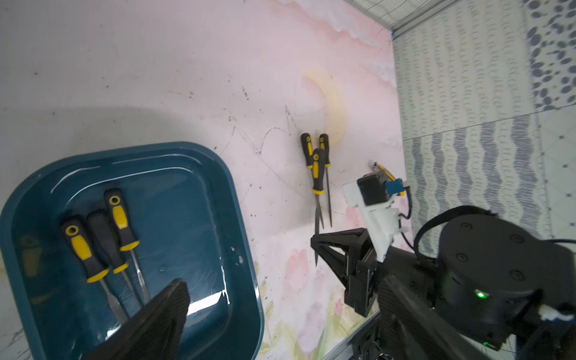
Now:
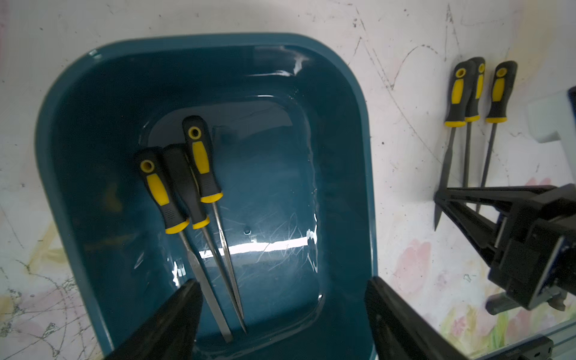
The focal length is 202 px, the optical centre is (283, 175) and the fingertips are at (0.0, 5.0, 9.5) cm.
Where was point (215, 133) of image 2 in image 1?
[131, 197]
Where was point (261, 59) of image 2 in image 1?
[164, 152]
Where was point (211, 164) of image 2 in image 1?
[129, 221]
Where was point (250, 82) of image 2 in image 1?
[158, 161]
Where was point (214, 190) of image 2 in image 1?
[132, 240]
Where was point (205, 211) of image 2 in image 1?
[124, 257]
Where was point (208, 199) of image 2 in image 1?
[126, 247]
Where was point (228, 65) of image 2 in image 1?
[141, 156]
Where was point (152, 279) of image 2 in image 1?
[73, 327]
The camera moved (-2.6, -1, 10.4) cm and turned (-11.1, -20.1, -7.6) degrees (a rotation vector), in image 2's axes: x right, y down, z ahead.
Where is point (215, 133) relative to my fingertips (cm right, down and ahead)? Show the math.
Match in image 1: (131, 197)
Lens distortion: small, but non-square pixels can throw off triangulation
Depth by eye ≈ 16.1 cm
Right of the camera ≈ -5.4 cm
Down from the camera ≈ -3.1 cm
From the fingertips = (right, down, depth) − fingertips = (-5.4, -3.1, 16.1) − (0.0, 5.0, 9.5) = (-5.4, -8.1, 6.6) cm
Between the fingers? no
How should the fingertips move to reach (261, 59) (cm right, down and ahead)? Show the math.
Match in image 1: (164, 152)
Lens distortion: small, but non-square pixels can throw off triangulation
Depth by eye ≈ 11.9 cm
Right of the camera ≈ -1.3 cm
Down from the camera ≈ -6.4 cm
From the fingertips = (right, down, depth) − fingertips = (-1.3, -6.4, 11.9) − (0.0, 5.0, 9.5) = (-1.3, -11.4, 2.4) cm
Between the fingers? no
